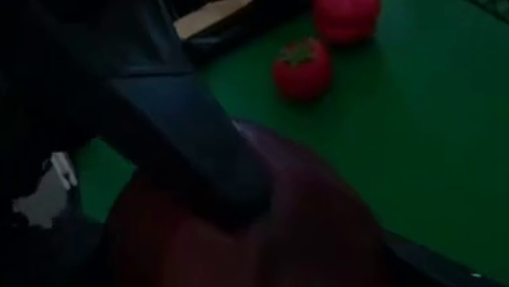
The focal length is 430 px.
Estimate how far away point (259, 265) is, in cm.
7.7
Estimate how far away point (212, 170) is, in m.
0.080
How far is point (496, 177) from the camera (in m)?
0.354
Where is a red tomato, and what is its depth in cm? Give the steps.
Position in the image: (304, 64)
Opposite edges: (274, 81), (330, 62)
Size in pixels = √((330 - 274)² + (81 - 62)²) = 59 px
Real size ≈ 6.3 cm
Depth = focal length · real size / size in pixels = 430 · 6.3 / 59 = 45.9 cm
